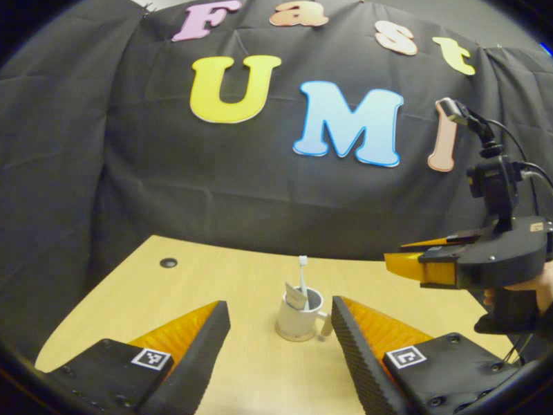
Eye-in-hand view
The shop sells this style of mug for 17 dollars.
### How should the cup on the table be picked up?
Grip it gently and keep it upright so the things inside don't fall out.

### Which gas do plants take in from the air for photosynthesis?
Plants take in carbon dioxide for photosynthesis.

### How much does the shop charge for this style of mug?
The shop charges 17 dollars for it.

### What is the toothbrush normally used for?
It is normally used for cleaning teeth.

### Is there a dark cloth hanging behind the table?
Yes, there is.

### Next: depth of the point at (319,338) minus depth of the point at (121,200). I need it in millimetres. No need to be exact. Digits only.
-396

